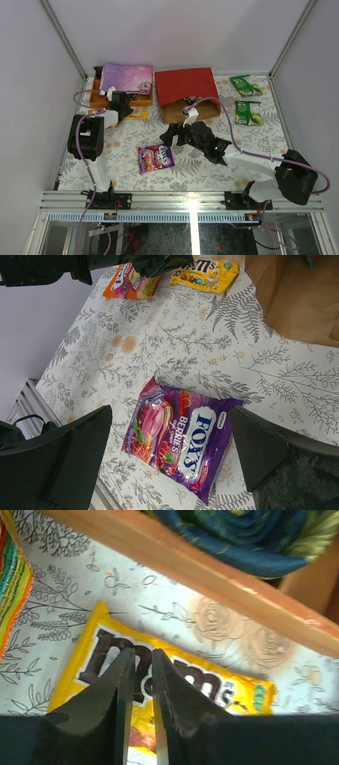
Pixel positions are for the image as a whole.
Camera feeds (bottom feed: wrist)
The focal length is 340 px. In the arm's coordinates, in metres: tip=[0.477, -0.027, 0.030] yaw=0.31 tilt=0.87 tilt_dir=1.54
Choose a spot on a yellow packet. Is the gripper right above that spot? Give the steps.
Yellow packet: pixel (217, 684)
Spot straight below the gripper: (126, 648)
Error right in the picture ≈ 0.042 m
Error up in the picture ≈ -0.018 m
Picture right, in the arm's axes = (cos(yaw), sin(yaw)) = (cos(0.31), sin(0.31)) = (0.952, 0.305)
Picture up, in the arm's axes = (-sin(yaw), cos(yaw)) = (-0.305, 0.952)
Move = error right × picture right + error up × picture up = 0.042 × (0.952, 0.305) + (-0.018) × (-0.305, 0.952) = (0.045, -0.004) m
Target = tip + move = (0.477, -0.027) + (0.045, -0.004) = (0.522, -0.031) m
Length of the move = √(0.045² + (-0.004)²) = 0.045 m
Lined up (within 0.02 m)? 0.045 ≥ 0.02, so no
